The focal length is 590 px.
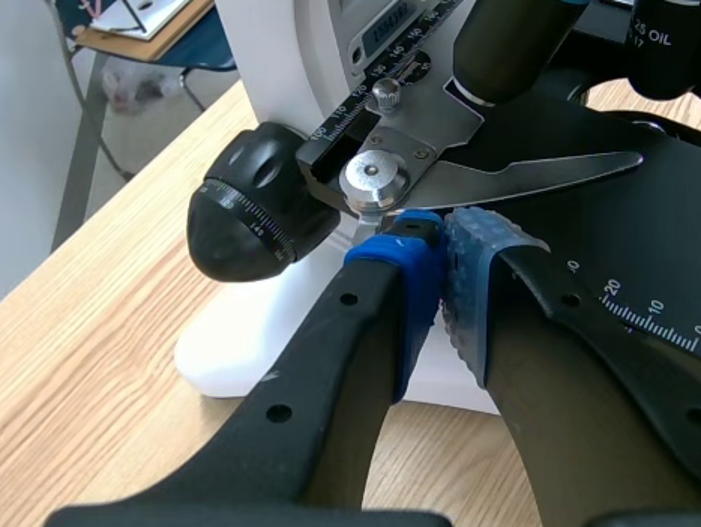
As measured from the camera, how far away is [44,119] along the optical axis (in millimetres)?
1332

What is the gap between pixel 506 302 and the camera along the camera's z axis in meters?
0.10

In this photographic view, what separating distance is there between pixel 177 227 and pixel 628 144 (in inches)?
12.90

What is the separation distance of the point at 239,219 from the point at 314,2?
8.3 cm

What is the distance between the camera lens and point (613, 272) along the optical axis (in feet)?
0.42

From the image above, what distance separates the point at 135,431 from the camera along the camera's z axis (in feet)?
1.11

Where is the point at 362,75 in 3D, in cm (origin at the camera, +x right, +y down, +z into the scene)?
(0.4, -6.2, 19.4)

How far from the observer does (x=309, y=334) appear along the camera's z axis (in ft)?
0.28

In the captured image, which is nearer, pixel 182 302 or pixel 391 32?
pixel 391 32

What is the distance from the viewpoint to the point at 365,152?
0.15 metres

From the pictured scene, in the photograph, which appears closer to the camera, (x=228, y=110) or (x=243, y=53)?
(x=243, y=53)

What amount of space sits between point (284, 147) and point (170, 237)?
0.711ft

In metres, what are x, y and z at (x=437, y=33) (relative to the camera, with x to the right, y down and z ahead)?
(0.027, -0.071, 0.178)

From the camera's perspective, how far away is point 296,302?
289 mm

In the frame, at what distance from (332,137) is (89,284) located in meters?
0.29

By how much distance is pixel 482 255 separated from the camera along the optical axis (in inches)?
4.26

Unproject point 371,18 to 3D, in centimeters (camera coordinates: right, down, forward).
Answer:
(0.7, -7.8, 18.5)

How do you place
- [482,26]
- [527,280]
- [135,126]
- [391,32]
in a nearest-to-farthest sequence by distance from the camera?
[527,280] < [482,26] < [391,32] < [135,126]

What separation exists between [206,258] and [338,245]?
71 mm

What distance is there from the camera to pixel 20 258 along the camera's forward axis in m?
1.27

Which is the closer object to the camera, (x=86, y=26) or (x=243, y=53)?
(x=243, y=53)

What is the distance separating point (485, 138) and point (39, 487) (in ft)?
1.03

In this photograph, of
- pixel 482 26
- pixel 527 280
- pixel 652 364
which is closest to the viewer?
pixel 652 364
